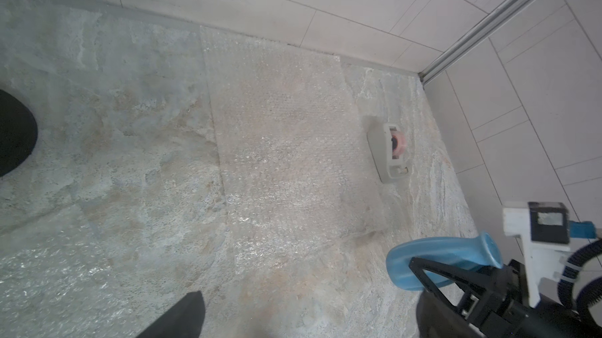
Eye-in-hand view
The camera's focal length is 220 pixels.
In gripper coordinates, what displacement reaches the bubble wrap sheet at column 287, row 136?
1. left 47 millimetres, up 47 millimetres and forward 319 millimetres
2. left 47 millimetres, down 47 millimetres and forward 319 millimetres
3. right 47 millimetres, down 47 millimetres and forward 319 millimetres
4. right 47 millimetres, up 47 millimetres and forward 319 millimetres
2
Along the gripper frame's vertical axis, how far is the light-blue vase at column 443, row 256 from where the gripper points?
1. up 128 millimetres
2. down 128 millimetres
2
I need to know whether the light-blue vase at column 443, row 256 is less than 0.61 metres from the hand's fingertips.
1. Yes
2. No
1
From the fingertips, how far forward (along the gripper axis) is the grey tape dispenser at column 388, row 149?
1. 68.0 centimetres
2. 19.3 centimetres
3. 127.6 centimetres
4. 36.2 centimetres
4
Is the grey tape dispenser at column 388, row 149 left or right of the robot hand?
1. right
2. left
1
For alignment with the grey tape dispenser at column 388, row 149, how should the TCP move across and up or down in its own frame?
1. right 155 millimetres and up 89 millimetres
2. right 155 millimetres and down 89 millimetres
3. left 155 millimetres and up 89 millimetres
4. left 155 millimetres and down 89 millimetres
2
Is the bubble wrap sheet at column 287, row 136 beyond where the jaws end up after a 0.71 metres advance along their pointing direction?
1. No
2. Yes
1
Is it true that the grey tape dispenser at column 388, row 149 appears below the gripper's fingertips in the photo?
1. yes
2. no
2
